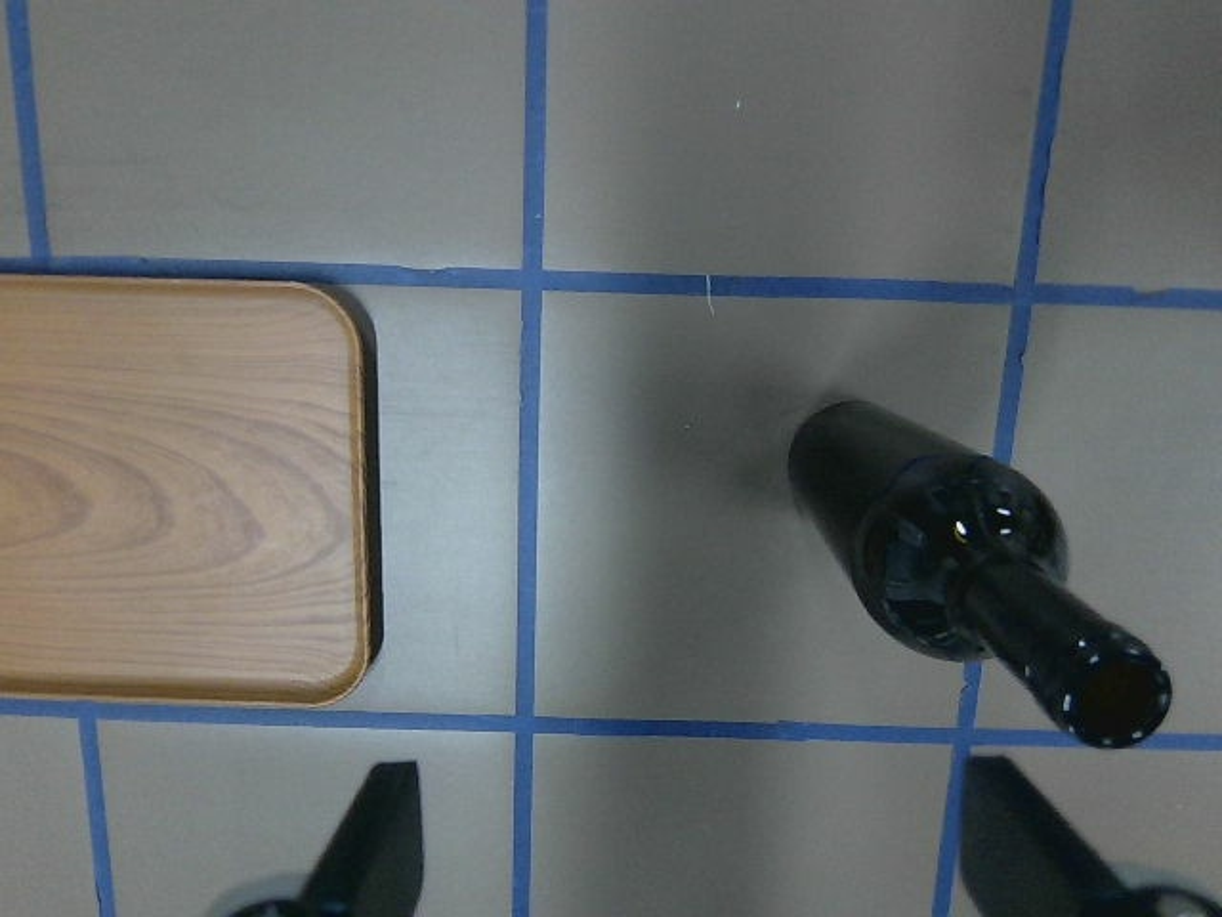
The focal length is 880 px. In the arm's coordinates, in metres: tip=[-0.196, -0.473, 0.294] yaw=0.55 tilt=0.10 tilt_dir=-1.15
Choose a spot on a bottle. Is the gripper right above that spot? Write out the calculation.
Bottle: pixel (948, 543)
Spot straight below the gripper: (648, 453)
Offset right in the picture ≈ 0.093 m
Offset up in the picture ≈ 0.005 m, after correcting for the viewing angle (in raw pixels, the point is below the landing spot)
Picture right, in the arm's axes = (cos(yaw), sin(yaw)) = (cos(0.55), sin(0.55)) = (0.853, 0.523)
Picture up, in the arm's axes = (-sin(yaw), cos(yaw)) = (-0.523, 0.853)
Move = offset right × picture right + offset up × picture up = 0.093 × (0.853, 0.523) + 0.005 × (-0.523, 0.853) = (0.077, 0.053) m
New position = tip + move = (-0.196, -0.473) + (0.077, 0.053) = (-0.119, -0.420) m
Length of the move = √(0.077² + 0.053²) = 0.093 m
Lined up (within 0.02 m)? 0.093 ≥ 0.02, so no
